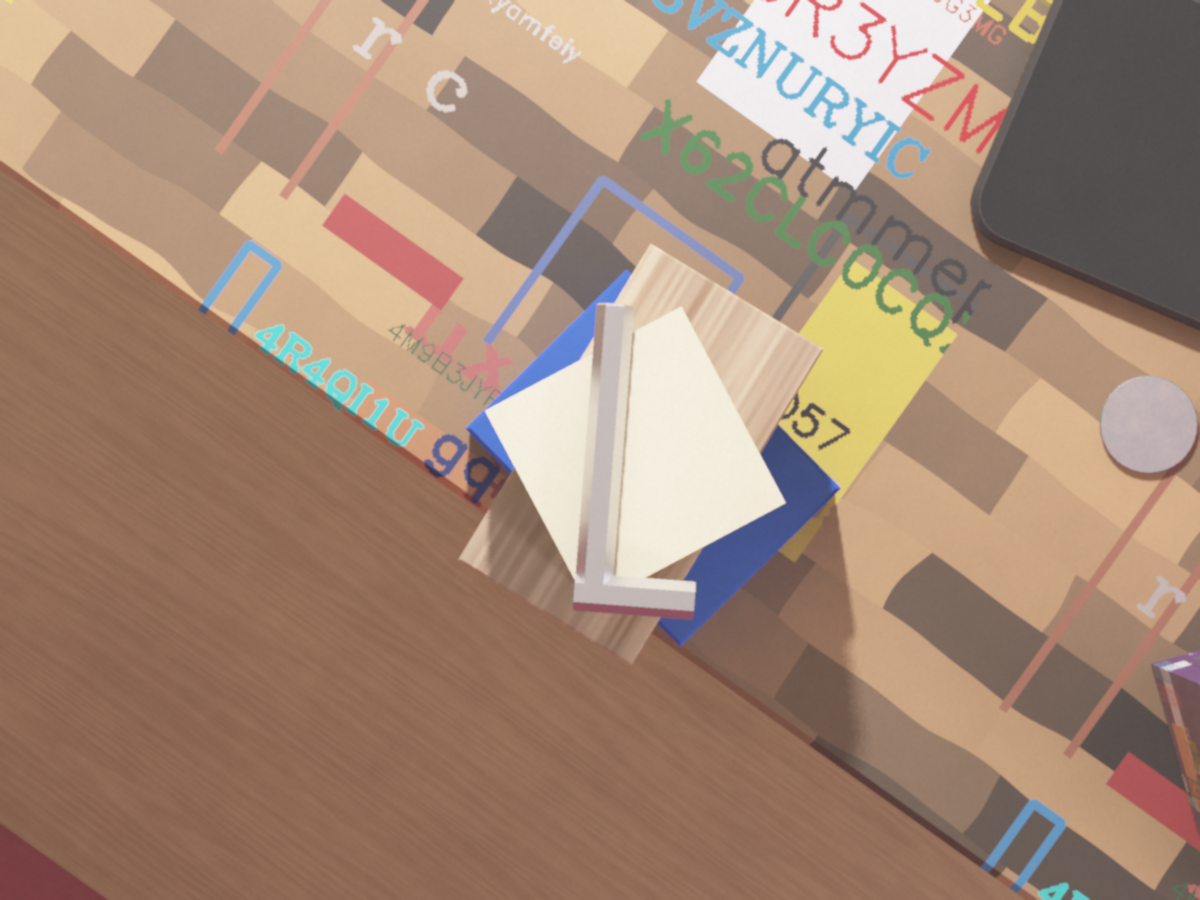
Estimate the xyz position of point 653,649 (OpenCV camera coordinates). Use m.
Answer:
(0.027, 0.099, 1.932)

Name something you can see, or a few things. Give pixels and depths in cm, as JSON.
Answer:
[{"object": "hex key", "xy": [606, 487], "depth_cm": 85.1}]

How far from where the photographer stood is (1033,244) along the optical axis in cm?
97.9

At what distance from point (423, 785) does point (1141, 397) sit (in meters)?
0.99

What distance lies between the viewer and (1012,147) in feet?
3.21

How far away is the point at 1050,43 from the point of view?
0.98 meters

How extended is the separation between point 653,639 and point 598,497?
3.559ft

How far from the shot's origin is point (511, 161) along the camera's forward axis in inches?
38.85

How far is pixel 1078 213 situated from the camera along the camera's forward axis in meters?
0.98

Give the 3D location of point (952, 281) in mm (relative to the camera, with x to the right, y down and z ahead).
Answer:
(90, -43, 987)

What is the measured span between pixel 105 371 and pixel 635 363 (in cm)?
110.4

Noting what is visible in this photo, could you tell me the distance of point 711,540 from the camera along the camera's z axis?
0.86 meters

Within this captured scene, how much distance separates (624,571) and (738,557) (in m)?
0.10

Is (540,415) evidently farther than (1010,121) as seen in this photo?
No

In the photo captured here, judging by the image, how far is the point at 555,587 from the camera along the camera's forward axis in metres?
0.91

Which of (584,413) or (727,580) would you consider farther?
(727,580)

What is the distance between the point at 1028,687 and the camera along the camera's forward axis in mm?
987
